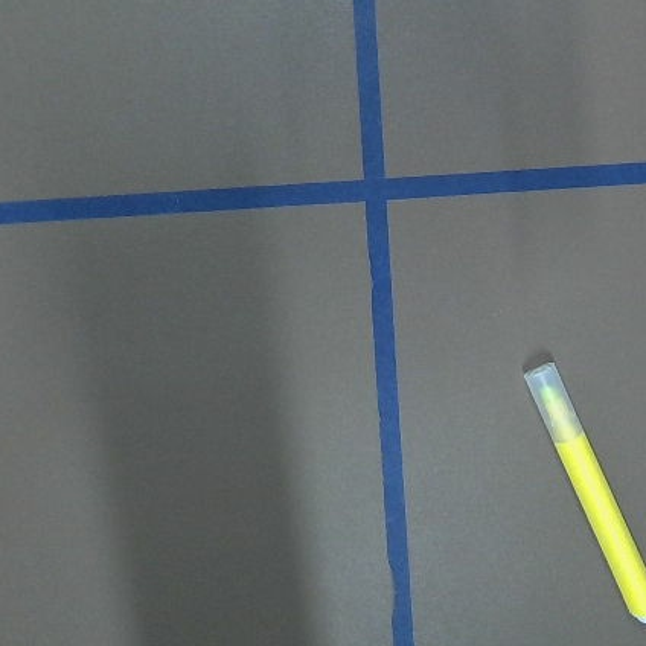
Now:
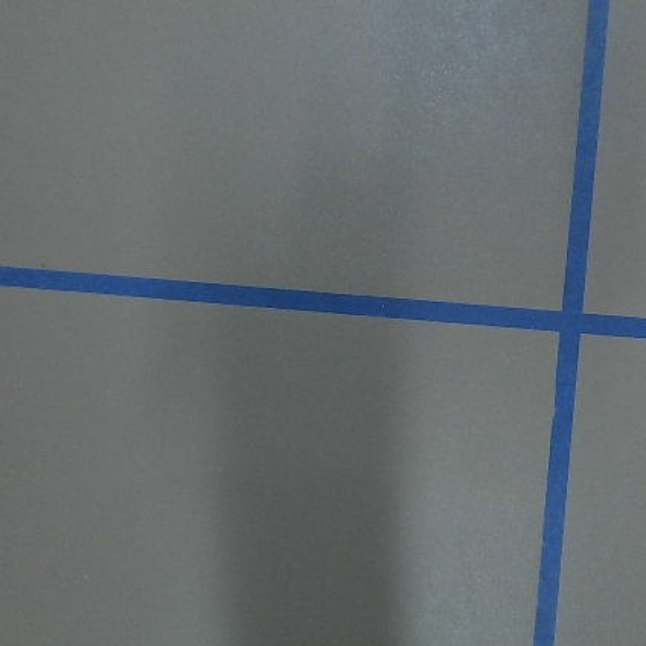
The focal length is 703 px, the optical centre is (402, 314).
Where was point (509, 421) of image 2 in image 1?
[328, 301]
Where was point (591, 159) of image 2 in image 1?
[371, 14]
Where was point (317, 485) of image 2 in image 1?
[141, 397]
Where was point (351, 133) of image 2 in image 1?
[112, 19]
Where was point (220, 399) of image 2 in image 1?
[22, 325]
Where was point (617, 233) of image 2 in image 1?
[409, 90]
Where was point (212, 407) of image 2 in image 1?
[15, 334]
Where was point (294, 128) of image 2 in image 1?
[50, 22]
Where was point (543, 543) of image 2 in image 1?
[380, 418]
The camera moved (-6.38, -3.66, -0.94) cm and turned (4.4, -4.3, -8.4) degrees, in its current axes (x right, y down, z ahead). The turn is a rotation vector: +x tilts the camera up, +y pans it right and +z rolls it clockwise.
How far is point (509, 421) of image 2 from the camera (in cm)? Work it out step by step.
Same point in image 1: (328, 301)
Lens distortion: small
Without the rotation = (328, 301) rotated by (-4.4, 4.3, 8.4) degrees = (380, 348)
Shift in x = 380 - 509 = -129 px
Pixels from centre = 380 - 402 = -22 px
Depth = (focal length * move right - pixels from centre * move ahead) / shift = (703 * (-6.38) - (-22) * (-0.94)) / (-129) = (-4485.14 - 20.68) / (-129) = -4505.82 / (-129) = 34.9 cm
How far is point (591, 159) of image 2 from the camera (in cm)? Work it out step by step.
Same point in image 1: (371, 14)
Lens distortion: small
Without the rotation = (371, 14) rotated by (-4.4, 4.3, 8.4) degrees = (463, 78)
Shift in x = 463 - 591 = -128 px
Pixels from centre = 463 - 402 = 61 px
Depth = (focal length * move right - pixels from centre * move ahead) / shift = (703 * (-6.38) - 61 * (-0.94)) / (-128) = (-4485.14 - (-57.34)) / (-128) = -4427.8 / (-128) = 34.6 cm
